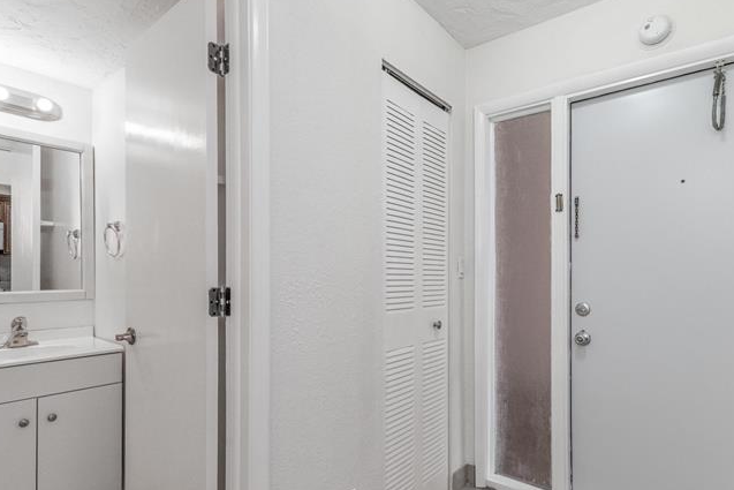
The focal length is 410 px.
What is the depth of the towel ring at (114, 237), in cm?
193.3
